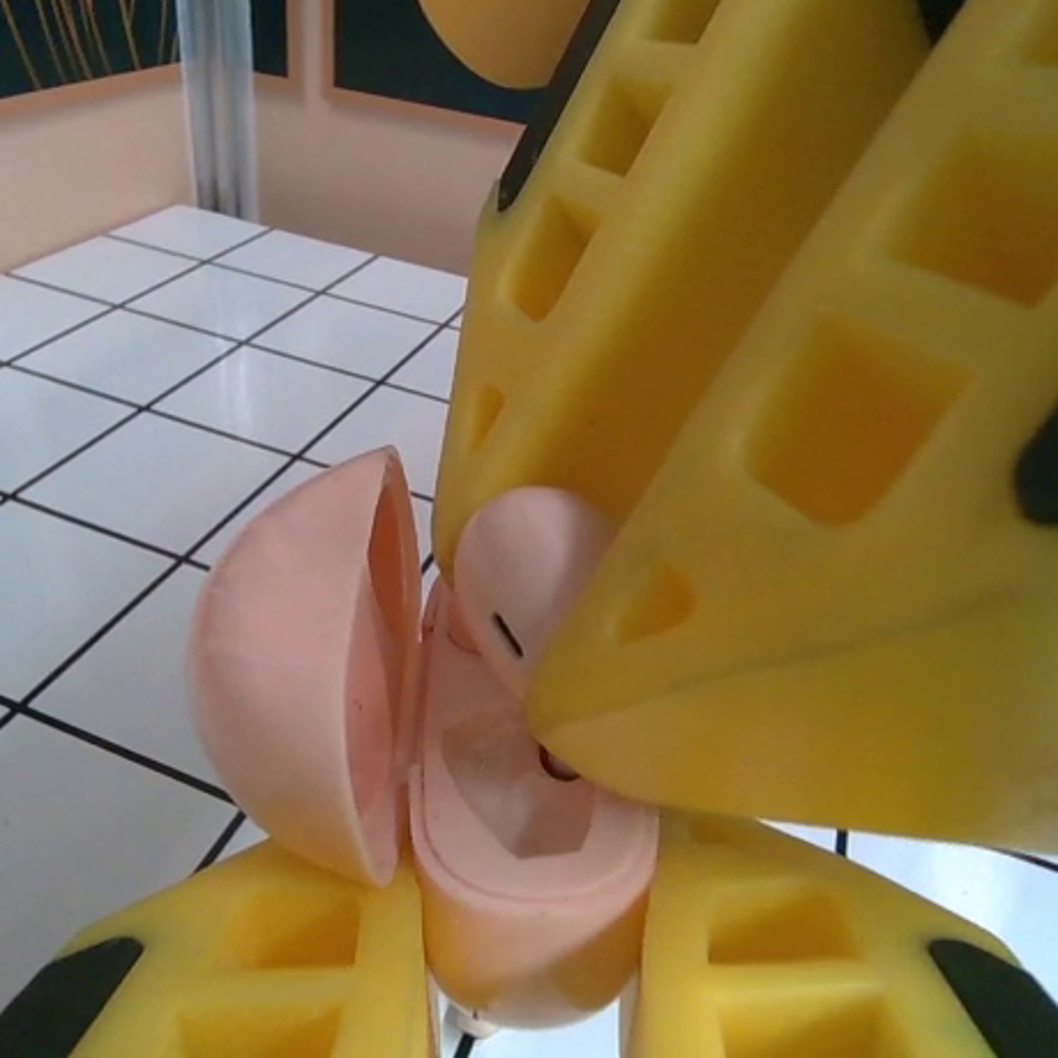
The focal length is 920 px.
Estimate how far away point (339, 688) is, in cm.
6.5
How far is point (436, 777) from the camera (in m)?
0.073
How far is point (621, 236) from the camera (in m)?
0.068
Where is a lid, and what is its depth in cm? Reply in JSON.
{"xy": [312, 598], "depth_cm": 7.1}
